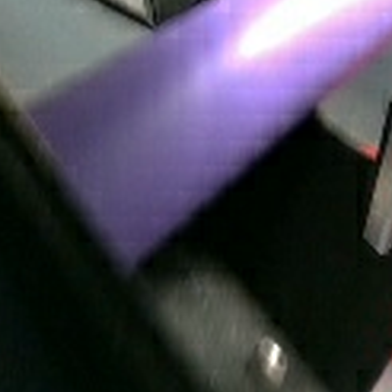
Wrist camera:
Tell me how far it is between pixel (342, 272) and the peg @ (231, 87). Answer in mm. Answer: 62 mm.
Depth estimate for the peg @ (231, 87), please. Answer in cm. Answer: 11.0 cm.
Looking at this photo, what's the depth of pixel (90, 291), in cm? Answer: 7.4 cm.
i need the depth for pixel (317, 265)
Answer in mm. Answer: 150 mm.
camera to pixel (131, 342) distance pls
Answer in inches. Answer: 2.7 in.
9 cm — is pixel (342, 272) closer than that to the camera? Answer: No.
